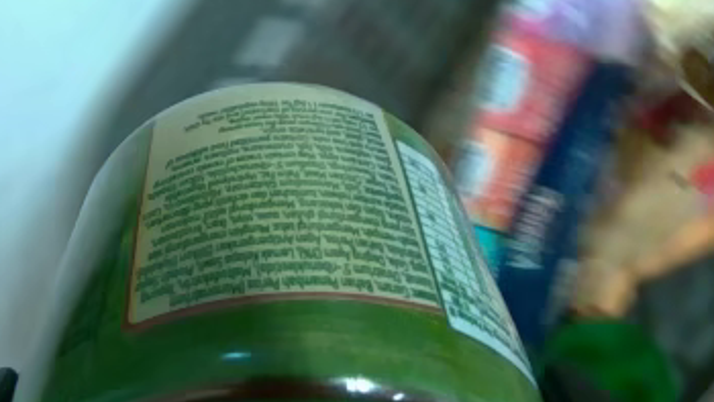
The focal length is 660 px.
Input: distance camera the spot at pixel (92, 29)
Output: 43.0 cm
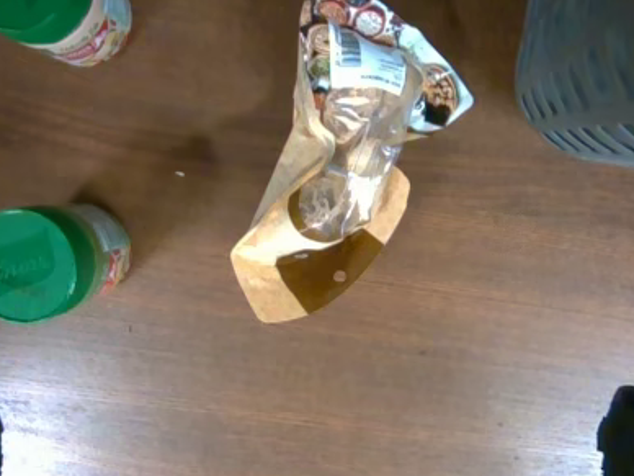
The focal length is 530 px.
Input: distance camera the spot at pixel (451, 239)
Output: 36.6 cm
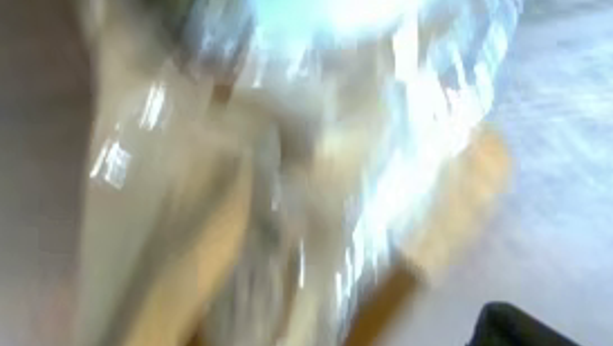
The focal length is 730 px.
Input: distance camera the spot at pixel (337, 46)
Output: 10.3 cm
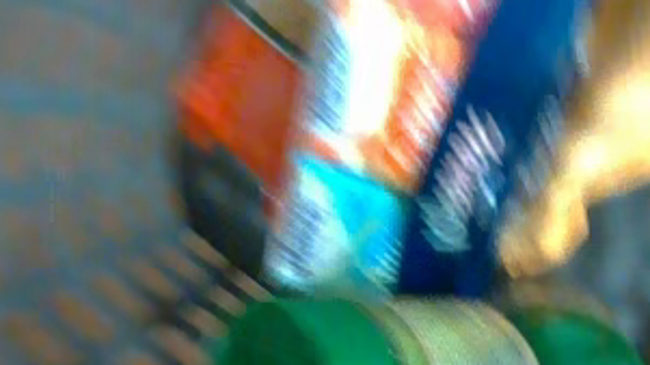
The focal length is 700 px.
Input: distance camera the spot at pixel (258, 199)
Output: 33.1 cm
